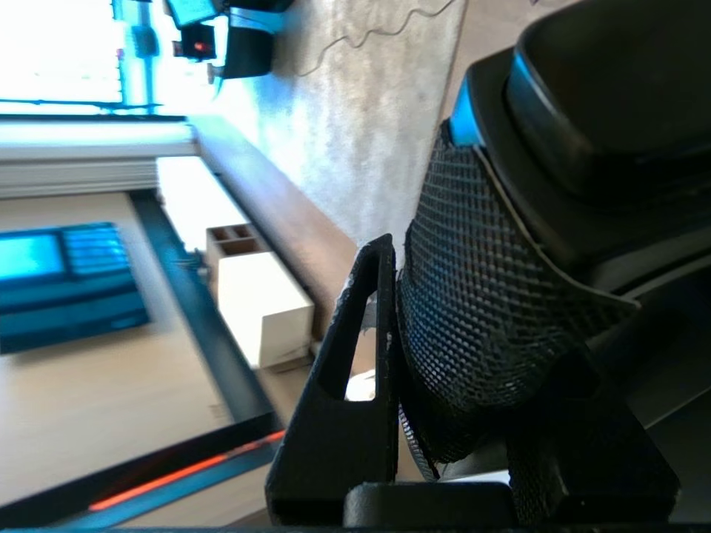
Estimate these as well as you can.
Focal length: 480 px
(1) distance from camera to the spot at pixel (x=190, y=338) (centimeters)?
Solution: Somewhere near 289.8 centimeters.
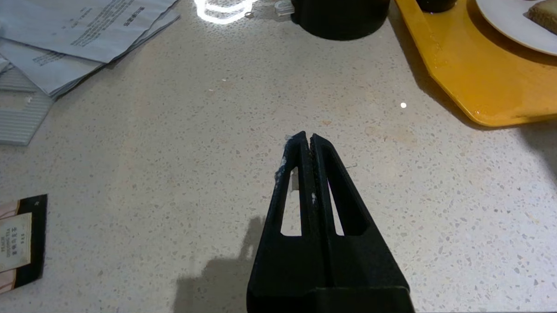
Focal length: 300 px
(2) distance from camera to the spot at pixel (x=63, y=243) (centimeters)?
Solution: Somewhere near 29.1 centimeters.
